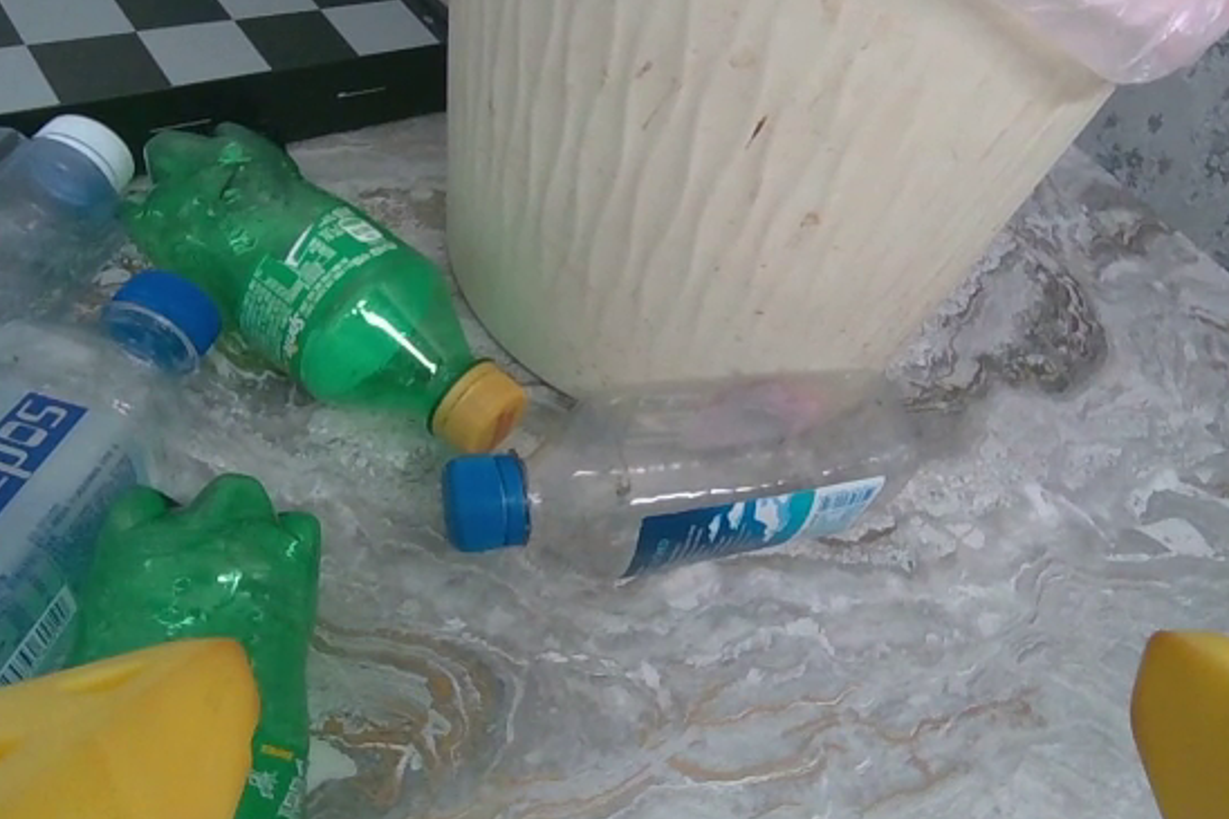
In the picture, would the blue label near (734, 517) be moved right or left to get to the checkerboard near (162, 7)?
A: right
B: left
B
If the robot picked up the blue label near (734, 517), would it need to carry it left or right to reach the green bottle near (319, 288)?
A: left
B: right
A
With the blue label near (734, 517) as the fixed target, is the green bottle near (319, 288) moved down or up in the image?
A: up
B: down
B
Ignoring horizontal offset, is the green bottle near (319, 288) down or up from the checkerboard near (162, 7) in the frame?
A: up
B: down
B
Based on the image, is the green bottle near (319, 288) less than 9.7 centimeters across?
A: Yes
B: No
A
